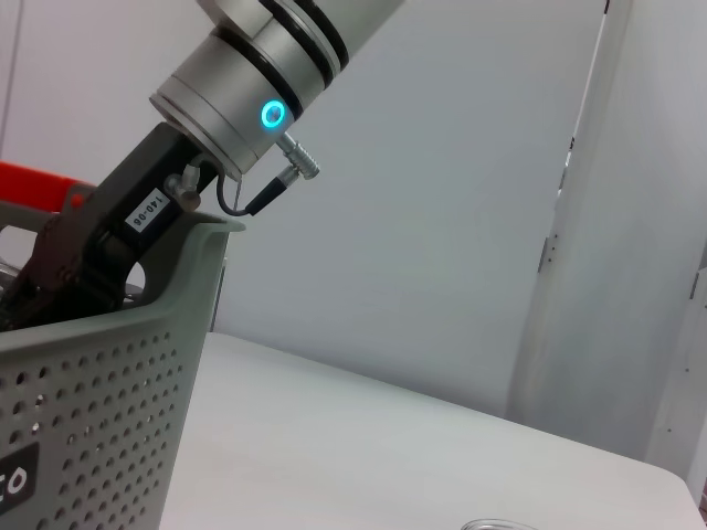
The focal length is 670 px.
The spot at pixel column 494, row 349 — depth? Use cm.
=> 80.9
Next, the distance between the spot at pixel column 494, row 349 and the spot at pixel column 234, row 428. Use cm.
=> 36.0
How much farther into the scene does the spot at pixel column 275, row 158 lie than the spot at pixel column 98, row 416? Use cm.
=> 58.7
Give me the range from the camera to the spot at pixel column 234, row 428. Use cm.
=> 57.8
Tell me whether the spot at pixel column 514, row 66 is closer to the camera than the spot at pixel column 84, row 197. (yes/no)
=> no
